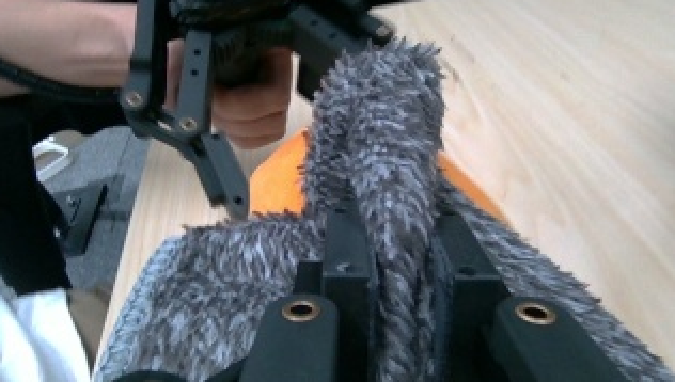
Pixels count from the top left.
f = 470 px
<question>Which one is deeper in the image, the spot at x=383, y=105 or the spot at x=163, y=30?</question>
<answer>the spot at x=163, y=30</answer>
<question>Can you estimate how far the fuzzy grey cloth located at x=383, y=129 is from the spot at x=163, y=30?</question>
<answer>around 140 mm</answer>
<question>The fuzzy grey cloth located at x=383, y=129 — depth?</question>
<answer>around 98 mm</answer>
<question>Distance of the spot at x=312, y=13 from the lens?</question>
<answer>around 207 mm</answer>
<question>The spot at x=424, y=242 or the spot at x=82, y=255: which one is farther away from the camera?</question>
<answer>the spot at x=82, y=255</answer>
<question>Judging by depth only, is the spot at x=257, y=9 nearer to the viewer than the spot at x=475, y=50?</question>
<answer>yes</answer>
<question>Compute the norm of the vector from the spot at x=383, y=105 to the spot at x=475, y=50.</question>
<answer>around 369 mm</answer>
